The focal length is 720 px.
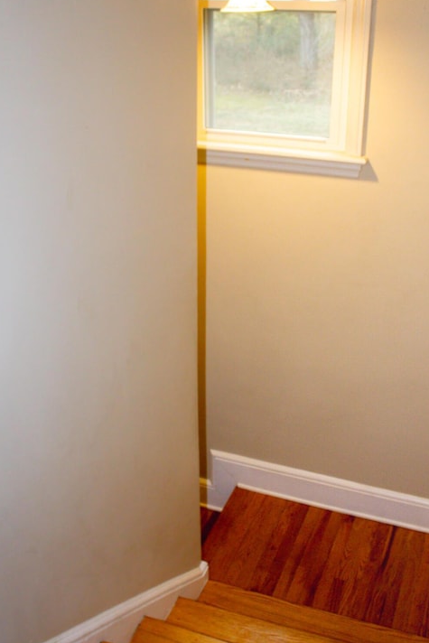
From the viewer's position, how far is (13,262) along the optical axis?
1680 millimetres

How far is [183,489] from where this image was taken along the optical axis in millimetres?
2769

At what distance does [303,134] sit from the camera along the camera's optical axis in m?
2.98

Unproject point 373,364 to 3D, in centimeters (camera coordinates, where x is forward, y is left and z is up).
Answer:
(317, -70, -19)

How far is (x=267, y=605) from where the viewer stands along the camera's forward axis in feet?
9.88

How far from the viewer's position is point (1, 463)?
180 centimetres

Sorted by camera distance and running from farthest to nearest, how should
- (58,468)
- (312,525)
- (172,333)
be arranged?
(312,525)
(172,333)
(58,468)

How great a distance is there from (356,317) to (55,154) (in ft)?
5.73

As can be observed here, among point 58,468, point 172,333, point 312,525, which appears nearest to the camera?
point 58,468

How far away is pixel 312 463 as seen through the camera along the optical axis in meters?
3.53

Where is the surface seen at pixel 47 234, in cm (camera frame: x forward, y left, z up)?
(177, 41, 21)

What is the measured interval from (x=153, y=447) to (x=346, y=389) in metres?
1.14

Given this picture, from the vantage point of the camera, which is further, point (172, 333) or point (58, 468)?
point (172, 333)

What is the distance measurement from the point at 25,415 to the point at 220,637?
1.37 meters

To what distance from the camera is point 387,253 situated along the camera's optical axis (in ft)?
9.68

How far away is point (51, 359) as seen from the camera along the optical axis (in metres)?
1.89

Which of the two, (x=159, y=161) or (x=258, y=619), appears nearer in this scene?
(x=159, y=161)

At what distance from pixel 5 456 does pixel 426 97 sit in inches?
76.5

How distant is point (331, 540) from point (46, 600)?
167 cm

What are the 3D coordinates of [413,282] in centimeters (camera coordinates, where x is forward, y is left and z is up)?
(295, -82, 16)

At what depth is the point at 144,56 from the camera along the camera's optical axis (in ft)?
6.46

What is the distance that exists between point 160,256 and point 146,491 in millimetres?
846

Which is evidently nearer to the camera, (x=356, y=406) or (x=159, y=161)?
(x=159, y=161)
